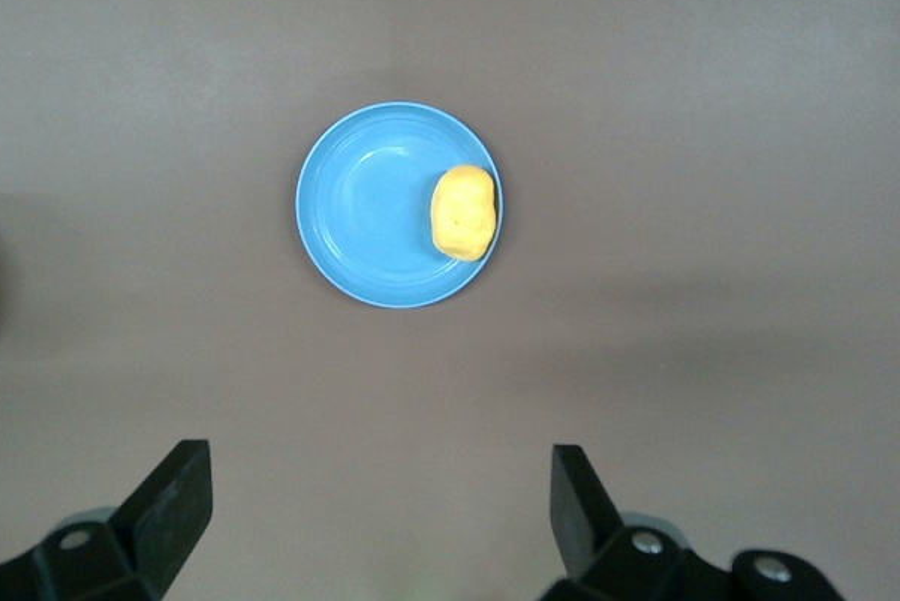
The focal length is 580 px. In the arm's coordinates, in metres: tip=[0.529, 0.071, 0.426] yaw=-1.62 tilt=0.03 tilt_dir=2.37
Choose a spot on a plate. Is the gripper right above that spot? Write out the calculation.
Plate: pixel (370, 203)
Going straight down, the gripper lands at: (416, 246)
Gap right in the image ≈ -0.045 m
Gap up in the image ≈ 0.044 m
Image right, in the arm's axes = (cos(yaw), sin(yaw)) = (cos(-1.62), sin(-1.62)) = (-0.049, -0.999)
Image up, in the arm's axes = (-sin(yaw), cos(yaw)) = (0.999, -0.049)
Move = gap right × image right + gap up × image up = -0.045 × (-0.049, -0.999) + 0.044 × (0.999, -0.049) = (0.046, 0.043) m
Target = tip + move = (0.529, 0.071) + (0.046, 0.043) = (0.575, 0.114) m
Length of the move = √(0.046² + 0.043²) = 0.063 m
Lined up (within 0.02 m)? 0.063 ≥ 0.02, so no
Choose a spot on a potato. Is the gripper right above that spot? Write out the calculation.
Potato: pixel (466, 212)
Going straight down, the gripper lands at: (416, 246)
Gap right in the image ≈ 0.047 m
Gap up in the image ≈ 0.037 m
Image right, in the arm's axes = (cos(yaw), sin(yaw)) = (cos(-1.62), sin(-1.62)) = (-0.049, -0.999)
Image up, in the arm's axes = (-sin(yaw), cos(yaw)) = (0.999, -0.049)
Move = gap right × image right + gap up × image up = 0.047 × (-0.049, -0.999) + 0.037 × (0.999, -0.049) = (0.035, -0.049) m
Target = tip + move = (0.529, 0.071) + (0.035, -0.049) = (0.564, 0.022) m
Length of the move = √(0.035² + (-0.049)²) = 0.060 m
Lined up (within 0.02 m)? 0.060 ≥ 0.02, so no
